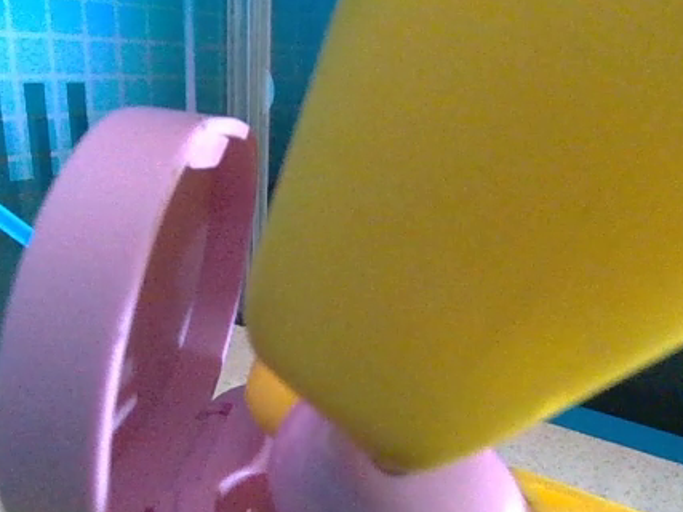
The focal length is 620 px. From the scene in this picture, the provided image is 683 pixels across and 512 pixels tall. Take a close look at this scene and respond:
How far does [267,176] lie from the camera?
2.586 ft

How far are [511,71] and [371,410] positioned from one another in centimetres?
1.8

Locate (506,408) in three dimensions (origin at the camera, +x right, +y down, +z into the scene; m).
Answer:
(0.008, 0.008, 0.032)

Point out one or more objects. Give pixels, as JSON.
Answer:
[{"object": "lid", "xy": [119, 341]}]

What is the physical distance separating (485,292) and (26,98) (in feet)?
2.015

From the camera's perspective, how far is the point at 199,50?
0.714 metres

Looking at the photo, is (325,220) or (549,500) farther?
(549,500)

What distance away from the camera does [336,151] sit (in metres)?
0.032

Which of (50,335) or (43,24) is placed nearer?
(50,335)

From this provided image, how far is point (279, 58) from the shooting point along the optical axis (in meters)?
0.749

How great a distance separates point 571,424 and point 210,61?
0.562 metres

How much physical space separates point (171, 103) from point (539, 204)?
71.5 centimetres

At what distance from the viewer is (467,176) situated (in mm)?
29

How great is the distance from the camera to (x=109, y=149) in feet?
0.146

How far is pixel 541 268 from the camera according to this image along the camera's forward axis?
2.9cm

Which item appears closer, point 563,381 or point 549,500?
point 563,381

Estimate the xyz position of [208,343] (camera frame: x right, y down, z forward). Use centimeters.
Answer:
(-1.8, 1.2, 8.6)

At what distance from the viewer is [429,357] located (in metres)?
0.032
